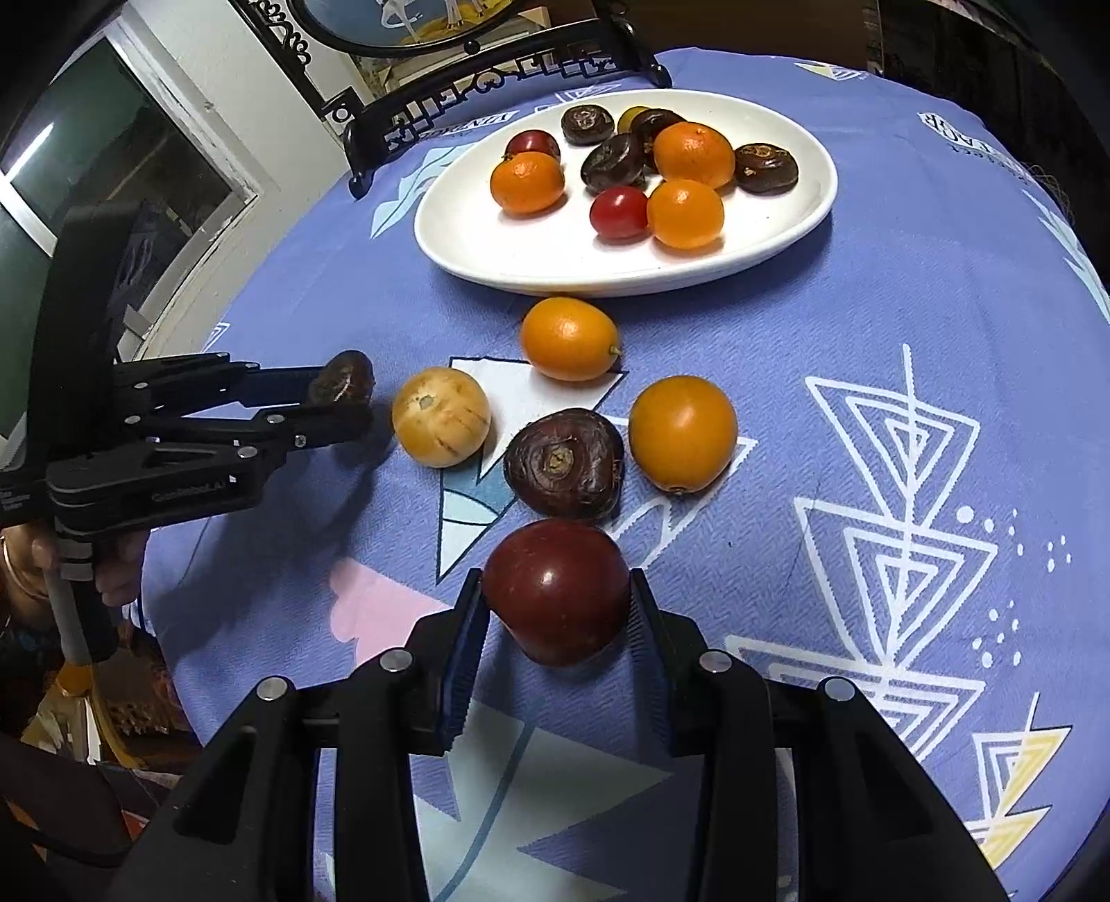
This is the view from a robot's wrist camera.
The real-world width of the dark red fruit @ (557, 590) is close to 0.035 metres.
